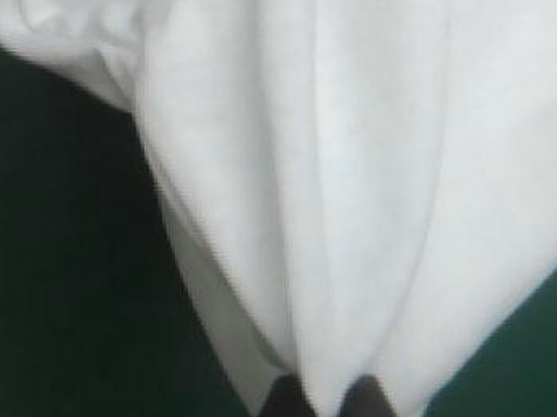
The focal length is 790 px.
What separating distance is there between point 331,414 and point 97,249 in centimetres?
12.4

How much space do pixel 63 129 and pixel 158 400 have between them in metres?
0.08

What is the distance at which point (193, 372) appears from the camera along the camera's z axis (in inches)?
8.77

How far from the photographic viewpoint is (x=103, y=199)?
0.701 ft

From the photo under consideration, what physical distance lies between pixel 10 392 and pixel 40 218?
4.8 cm

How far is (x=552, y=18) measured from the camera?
19.7 cm

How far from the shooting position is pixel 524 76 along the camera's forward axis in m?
0.19

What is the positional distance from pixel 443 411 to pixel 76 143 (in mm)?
130

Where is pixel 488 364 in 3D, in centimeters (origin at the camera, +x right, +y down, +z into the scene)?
(6.3, 4.7, 23.4)

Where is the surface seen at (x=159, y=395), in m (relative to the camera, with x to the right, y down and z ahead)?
(-0.033, 0.052, 0.222)

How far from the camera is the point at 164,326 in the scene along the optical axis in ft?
0.72

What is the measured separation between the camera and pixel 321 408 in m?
0.10

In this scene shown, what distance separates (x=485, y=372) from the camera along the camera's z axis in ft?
0.77

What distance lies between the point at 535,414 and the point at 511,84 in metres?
0.11

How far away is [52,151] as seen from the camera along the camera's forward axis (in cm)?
21.0

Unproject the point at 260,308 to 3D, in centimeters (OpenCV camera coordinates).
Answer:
(-0.3, 1.6, 12.6)

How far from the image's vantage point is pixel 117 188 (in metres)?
0.21

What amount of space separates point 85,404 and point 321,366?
12.3 cm
